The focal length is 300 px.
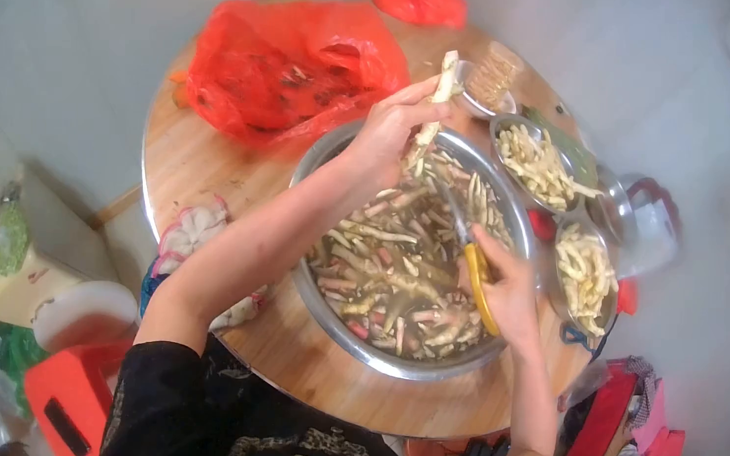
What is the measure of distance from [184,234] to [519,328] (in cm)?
43.4

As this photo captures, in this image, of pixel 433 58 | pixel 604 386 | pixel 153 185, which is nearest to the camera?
pixel 153 185

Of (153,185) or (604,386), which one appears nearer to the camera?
(153,185)

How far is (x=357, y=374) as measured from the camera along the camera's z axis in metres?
0.393

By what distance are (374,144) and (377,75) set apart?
0.184m

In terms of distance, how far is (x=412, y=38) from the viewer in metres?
0.749

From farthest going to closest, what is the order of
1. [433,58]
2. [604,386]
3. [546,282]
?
[604,386] → [433,58] → [546,282]

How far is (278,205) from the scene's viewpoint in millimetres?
278

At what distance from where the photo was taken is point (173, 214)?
39.7cm

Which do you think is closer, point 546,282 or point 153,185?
point 153,185

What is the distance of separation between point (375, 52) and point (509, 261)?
35.3cm

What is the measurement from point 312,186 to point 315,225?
3.9 cm

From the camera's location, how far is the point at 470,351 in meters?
0.355

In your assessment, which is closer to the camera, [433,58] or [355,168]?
[355,168]

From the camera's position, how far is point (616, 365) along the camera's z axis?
1126mm

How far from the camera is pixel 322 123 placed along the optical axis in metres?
0.458

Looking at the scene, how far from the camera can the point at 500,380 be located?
45.5 cm

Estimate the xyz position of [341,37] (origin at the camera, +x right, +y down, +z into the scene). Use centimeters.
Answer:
(-3.5, -30.8, 41.8)

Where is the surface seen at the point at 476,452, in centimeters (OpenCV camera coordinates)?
(34.4, 66.9, 67.9)

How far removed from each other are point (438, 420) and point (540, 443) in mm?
168

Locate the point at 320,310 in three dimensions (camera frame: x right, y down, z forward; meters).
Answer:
(-0.047, 0.087, 0.313)

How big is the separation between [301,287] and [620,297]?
1410 millimetres

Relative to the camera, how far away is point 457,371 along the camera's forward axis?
322 mm
